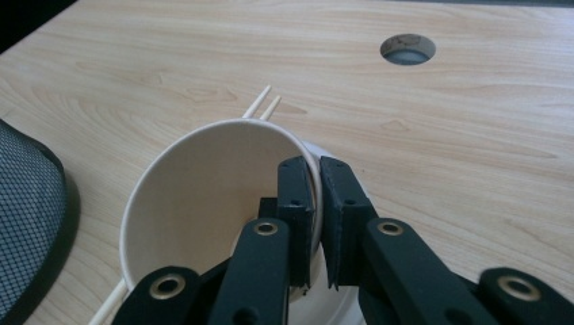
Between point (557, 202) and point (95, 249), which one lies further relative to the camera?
point (95, 249)

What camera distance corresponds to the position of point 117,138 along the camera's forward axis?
0.28 m

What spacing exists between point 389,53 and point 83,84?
0.35 meters

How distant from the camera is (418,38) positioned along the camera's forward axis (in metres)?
0.29

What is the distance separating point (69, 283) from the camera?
20.4 cm

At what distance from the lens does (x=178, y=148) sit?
0.418 feet

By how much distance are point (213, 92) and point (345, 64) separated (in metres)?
0.13

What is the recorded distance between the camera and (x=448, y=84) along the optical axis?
245 mm

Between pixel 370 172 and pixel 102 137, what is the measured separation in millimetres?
255

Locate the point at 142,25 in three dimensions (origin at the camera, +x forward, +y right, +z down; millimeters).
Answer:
(412, -202, -193)

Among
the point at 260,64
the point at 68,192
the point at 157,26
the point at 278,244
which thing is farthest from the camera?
the point at 157,26

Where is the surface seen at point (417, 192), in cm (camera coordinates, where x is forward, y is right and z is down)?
(19.6, 8.8, 2.1)

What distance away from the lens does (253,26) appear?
355 mm

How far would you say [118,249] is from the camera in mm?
213

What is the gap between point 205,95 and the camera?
11.59 inches

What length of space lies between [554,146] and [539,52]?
0.10 m

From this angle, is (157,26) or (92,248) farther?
(157,26)

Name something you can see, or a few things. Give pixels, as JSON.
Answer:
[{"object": "cup", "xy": [203, 197]}]
